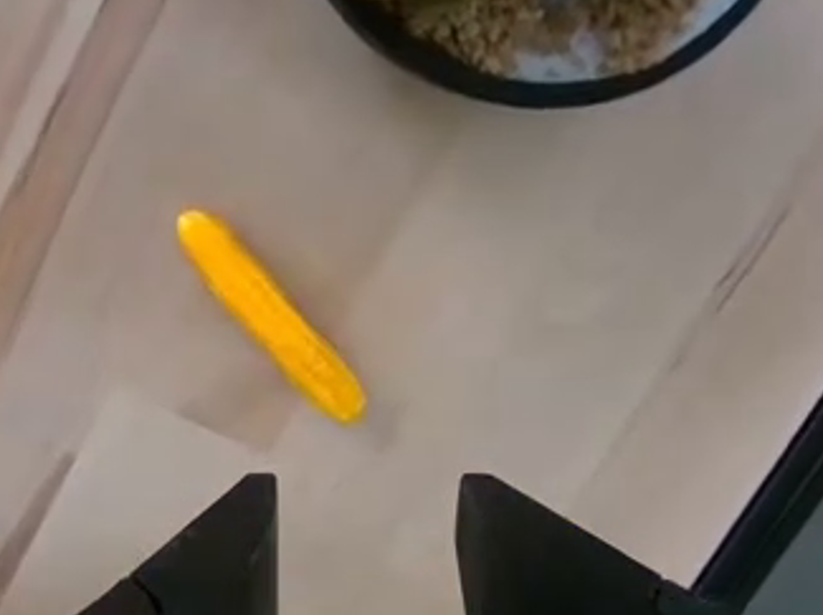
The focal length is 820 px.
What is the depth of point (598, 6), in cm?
14.5
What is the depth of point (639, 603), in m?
0.07
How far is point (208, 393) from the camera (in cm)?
21.7
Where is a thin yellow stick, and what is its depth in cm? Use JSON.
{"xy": [274, 317], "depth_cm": 20.1}
